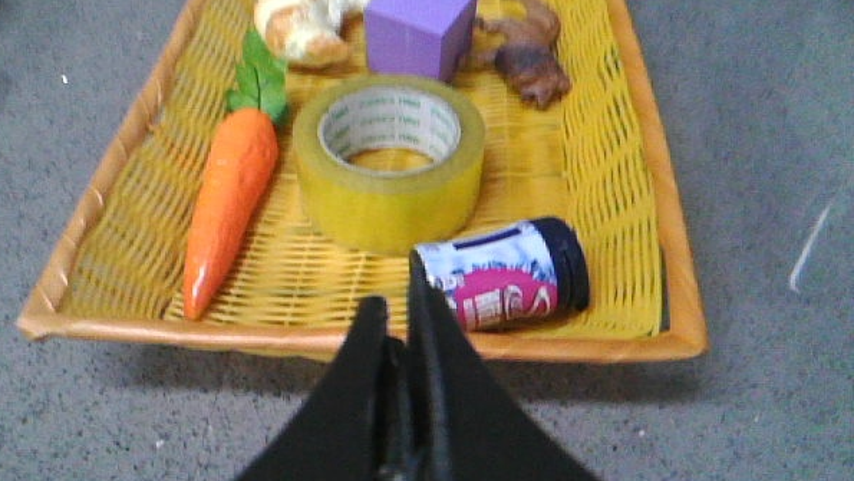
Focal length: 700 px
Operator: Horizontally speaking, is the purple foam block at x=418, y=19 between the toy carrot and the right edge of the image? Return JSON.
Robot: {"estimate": "yes"}
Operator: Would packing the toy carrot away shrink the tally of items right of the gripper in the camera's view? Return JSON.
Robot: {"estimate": "no"}
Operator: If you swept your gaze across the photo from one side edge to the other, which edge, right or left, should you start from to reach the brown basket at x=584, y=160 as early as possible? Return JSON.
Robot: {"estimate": "right"}
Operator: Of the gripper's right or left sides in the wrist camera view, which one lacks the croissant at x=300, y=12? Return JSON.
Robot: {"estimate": "right"}
